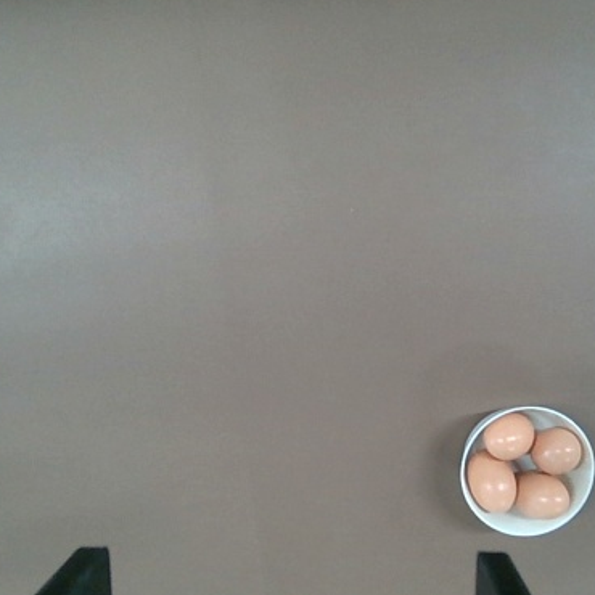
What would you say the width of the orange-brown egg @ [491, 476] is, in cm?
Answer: The orange-brown egg @ [491, 476] is roughly 4.0 centimeters across.
